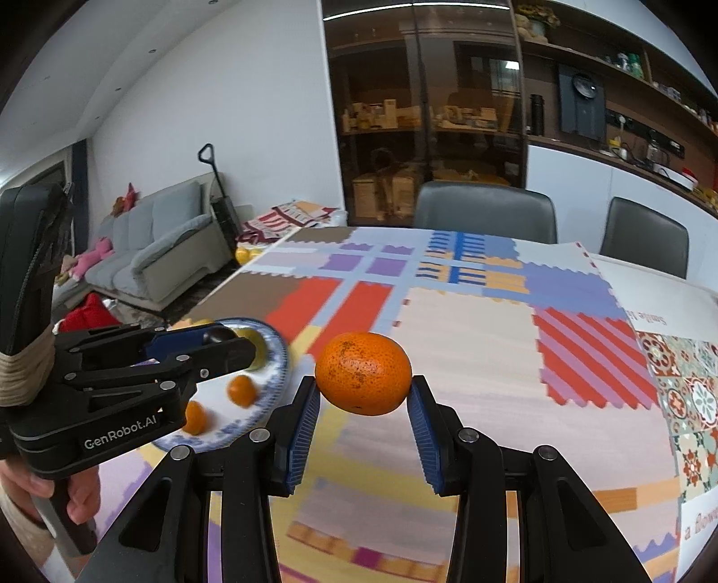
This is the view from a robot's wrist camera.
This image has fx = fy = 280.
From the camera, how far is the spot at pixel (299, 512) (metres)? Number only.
0.175
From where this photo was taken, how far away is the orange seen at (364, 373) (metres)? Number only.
0.103
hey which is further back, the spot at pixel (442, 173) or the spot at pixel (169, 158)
spot at pixel (169, 158)
